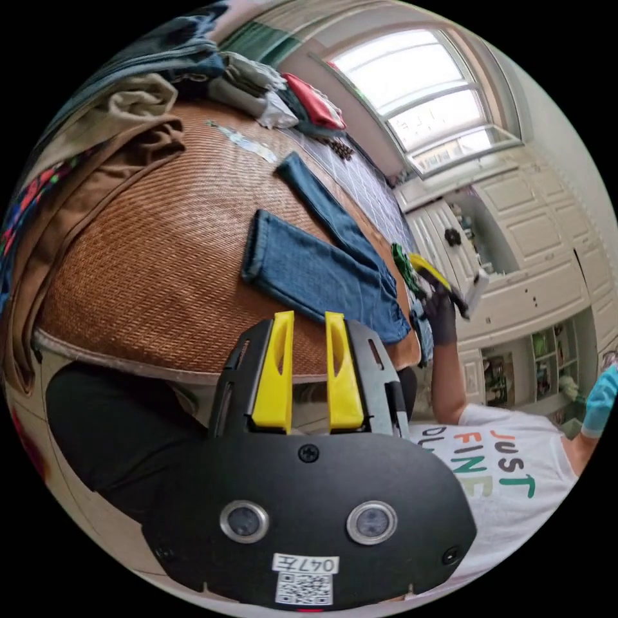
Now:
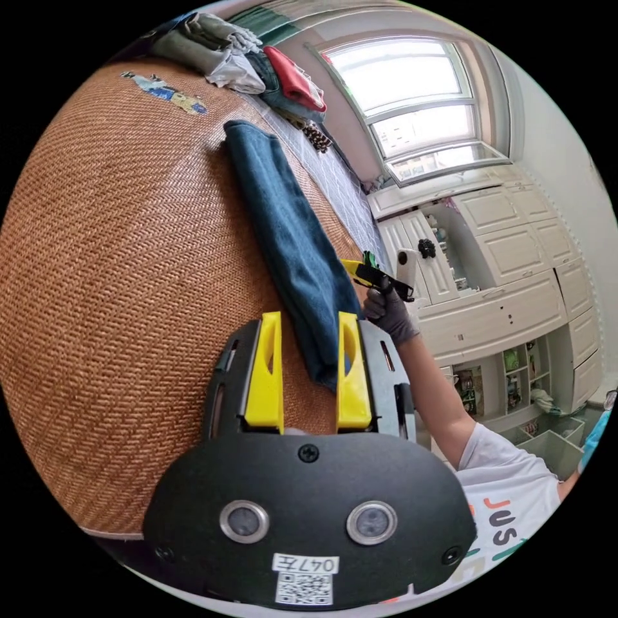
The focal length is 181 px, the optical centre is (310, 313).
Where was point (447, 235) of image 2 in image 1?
[473, 223]
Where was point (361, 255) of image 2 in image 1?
[389, 247]
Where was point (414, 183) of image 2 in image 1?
[436, 174]
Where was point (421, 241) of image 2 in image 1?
[447, 230]
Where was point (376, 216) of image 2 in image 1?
[403, 209]
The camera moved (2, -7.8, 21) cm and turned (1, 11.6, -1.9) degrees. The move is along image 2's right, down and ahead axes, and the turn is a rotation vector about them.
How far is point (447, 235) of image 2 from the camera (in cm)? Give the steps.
Match in image 1: (473, 223)
Lens distortion: too large to triangulate
Depth ≈ 199.1 cm
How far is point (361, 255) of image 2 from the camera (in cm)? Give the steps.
Match in image 1: (389, 247)
Lens distortion: too large to triangulate
Depth ≈ 94.2 cm
